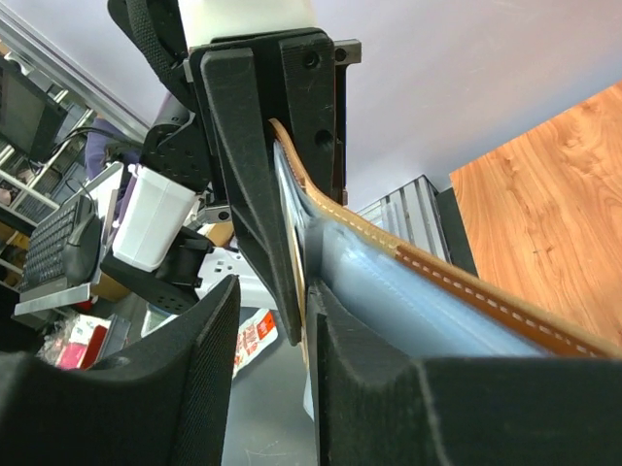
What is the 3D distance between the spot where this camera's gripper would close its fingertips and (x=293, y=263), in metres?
0.02

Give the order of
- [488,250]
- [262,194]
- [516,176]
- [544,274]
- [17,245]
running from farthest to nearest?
[17,245], [516,176], [488,250], [544,274], [262,194]

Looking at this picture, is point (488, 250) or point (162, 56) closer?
point (162, 56)

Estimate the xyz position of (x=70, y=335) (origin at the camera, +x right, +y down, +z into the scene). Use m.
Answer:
(-1.934, 0.824, 3.253)

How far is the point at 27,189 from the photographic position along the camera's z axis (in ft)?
12.06

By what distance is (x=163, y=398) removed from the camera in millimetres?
56

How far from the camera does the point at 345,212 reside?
0.419 feet

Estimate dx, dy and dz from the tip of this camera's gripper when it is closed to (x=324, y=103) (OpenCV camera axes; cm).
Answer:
(1.9, -7.2, 2.5)

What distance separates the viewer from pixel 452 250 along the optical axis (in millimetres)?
616

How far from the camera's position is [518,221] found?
1.835 feet

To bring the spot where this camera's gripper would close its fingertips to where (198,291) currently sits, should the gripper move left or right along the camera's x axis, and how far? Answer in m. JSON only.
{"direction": "left", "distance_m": 0.120}

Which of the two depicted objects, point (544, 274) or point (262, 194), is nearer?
point (262, 194)

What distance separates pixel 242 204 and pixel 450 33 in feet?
1.65

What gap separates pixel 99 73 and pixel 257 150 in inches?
22.69

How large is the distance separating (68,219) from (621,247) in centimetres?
72.1

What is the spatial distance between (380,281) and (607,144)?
56.3cm

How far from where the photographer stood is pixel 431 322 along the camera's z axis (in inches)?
4.08

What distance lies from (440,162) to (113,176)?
52.5 cm

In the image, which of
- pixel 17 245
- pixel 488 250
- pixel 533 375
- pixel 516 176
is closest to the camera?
pixel 533 375

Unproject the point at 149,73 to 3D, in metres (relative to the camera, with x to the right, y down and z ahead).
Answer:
(-0.243, -0.240, 0.611)

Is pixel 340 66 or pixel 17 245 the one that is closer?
pixel 340 66

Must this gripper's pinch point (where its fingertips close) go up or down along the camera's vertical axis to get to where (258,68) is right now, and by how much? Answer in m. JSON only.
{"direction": "up", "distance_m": 0.086}

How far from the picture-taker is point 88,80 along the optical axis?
619mm

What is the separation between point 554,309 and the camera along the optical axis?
1.527 ft

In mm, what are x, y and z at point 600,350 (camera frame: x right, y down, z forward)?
(52, 21, 78)

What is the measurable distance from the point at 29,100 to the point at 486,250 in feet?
2.04

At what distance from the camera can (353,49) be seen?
18.6cm
